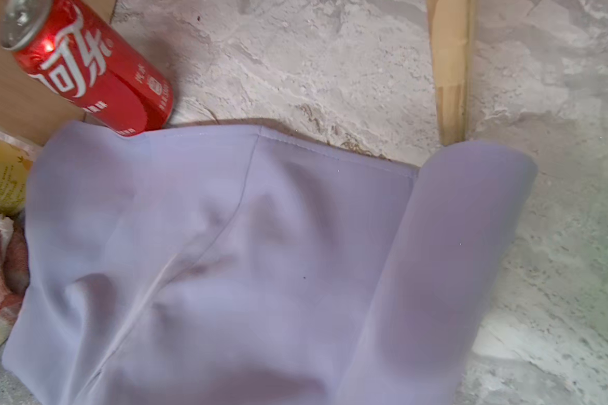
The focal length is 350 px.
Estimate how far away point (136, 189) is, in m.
0.328
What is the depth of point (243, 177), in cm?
27.9
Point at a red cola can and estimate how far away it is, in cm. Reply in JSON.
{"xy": [68, 48], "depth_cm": 24.0}
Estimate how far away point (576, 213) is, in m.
0.187
